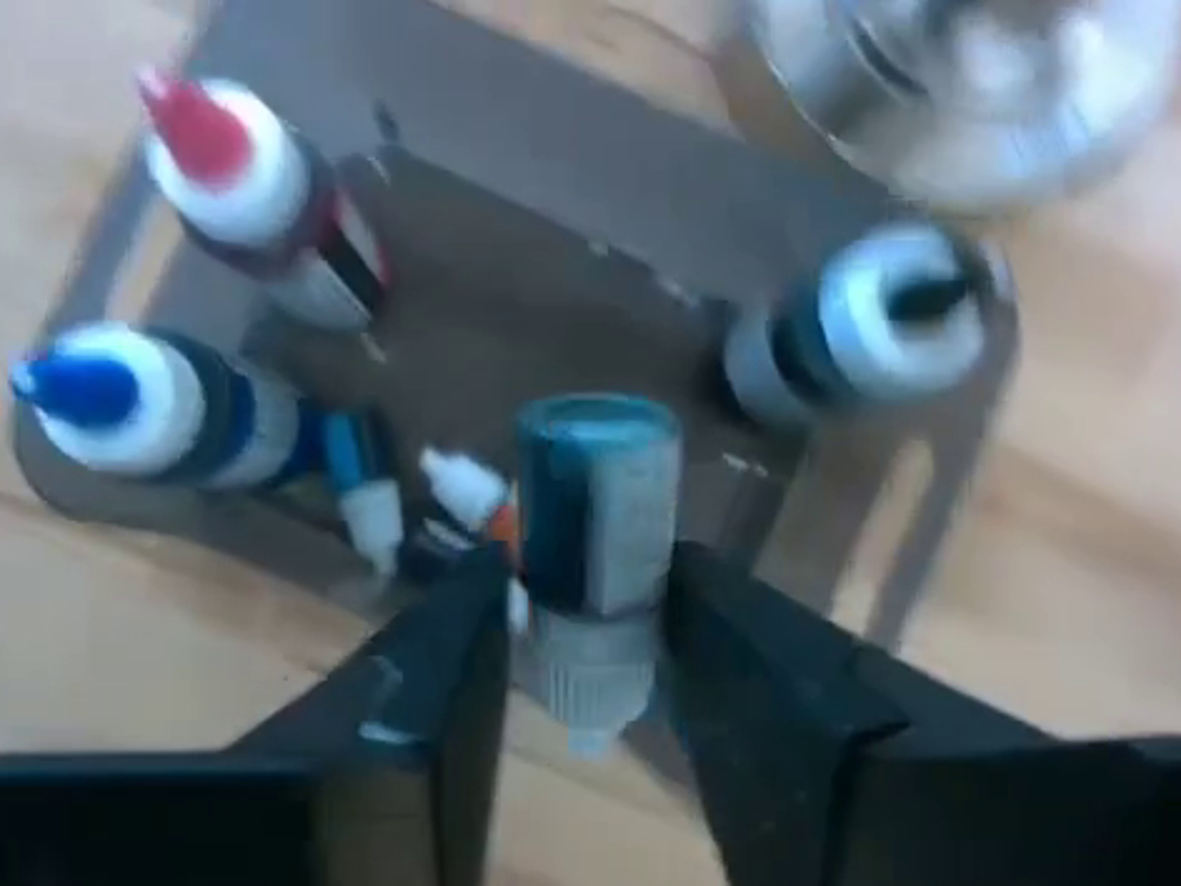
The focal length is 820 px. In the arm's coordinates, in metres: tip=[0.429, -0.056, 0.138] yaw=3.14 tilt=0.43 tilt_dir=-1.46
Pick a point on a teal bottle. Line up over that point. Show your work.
Teal bottle: pixel (599, 501)
Spot straight below the gripper: (603, 588)
Offset right in the picture: about -0.001 m
Offset up in the picture: about 0.011 m
Picture right, in the arm's axes = (cos(yaw), sin(yaw)) = (cos(3.14), sin(3.14)) = (-1.000, 0.002)
Picture up, in the arm's axes = (-sin(yaw), cos(yaw)) = (-0.002, -1.000)
Move = offset right * picture right + offset up * picture up = -0.001 * (-1.000, 0.002) + 0.011 * (-0.002, -1.000) = (0.001, -0.011) m
Goal = tip + move = (0.429, -0.056) + (0.001, -0.011) = (0.430, -0.067) m
Distance to move = sqrt(0.001^2 + (-0.011)^2) = 0.011 m
Lined up to begin with (within 0.02 m)? 0.011 < 0.02, so yes
